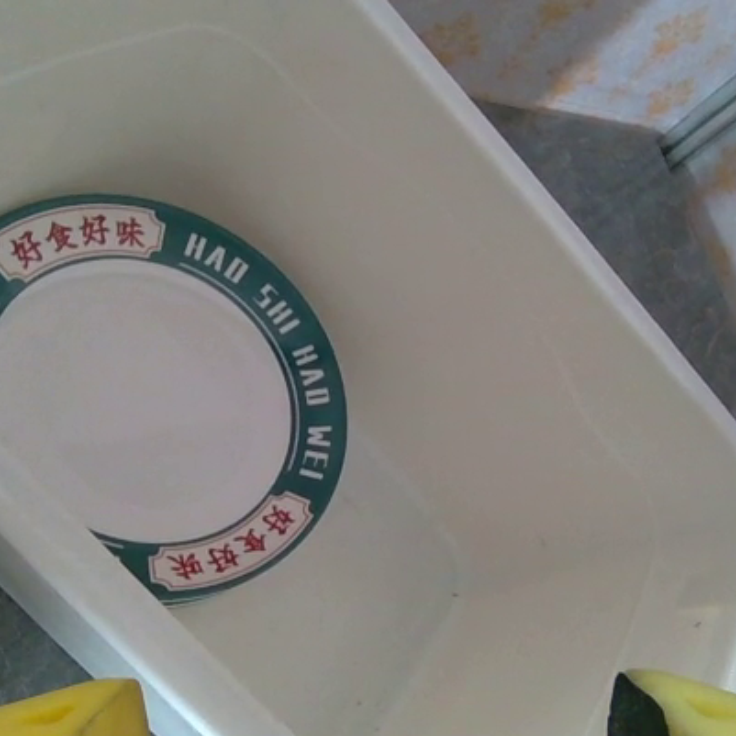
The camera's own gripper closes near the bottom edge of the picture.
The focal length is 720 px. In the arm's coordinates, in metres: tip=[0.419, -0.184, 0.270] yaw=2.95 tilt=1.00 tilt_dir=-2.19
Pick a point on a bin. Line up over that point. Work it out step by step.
Bin: pixel (580, 351)
Where the gripper would land: (189, 731)
Error right in the image ≈ 0.161 m
Error up in the image ≈ 0.154 m
Image right, in the arm's axes = (cos(yaw), sin(yaw)) = (cos(2.95), sin(2.95)) = (-0.982, 0.190)
Image up, in the arm's axes = (-sin(yaw), cos(yaw)) = (-0.190, -0.982)
Move = error right × image right + error up × image up = 0.161 × (-0.982, 0.190) + 0.154 × (-0.190, -0.982) = (-0.187, -0.121) m
Goal = tip + move = (0.419, -0.184) + (-0.187, -0.121) = (0.232, -0.305) m
Distance to move = √((-0.187)² + (-0.121)²) = 0.223 m
Lined up before the move (within 0.02 m)? 0.223 ≥ 0.02, so no
